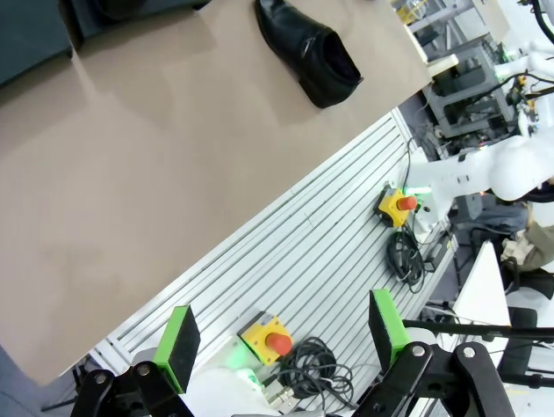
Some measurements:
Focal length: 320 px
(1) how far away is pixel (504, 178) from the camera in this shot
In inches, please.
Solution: Approx. 24.9in
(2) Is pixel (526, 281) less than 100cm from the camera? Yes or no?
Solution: No
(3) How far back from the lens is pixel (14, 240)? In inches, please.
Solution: Approx. 12.0in
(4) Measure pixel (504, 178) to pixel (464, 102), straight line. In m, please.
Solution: Approx. 2.162m
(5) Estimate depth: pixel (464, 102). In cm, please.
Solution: Approx. 231.9cm
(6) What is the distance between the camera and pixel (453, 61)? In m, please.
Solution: Approx. 1.124m
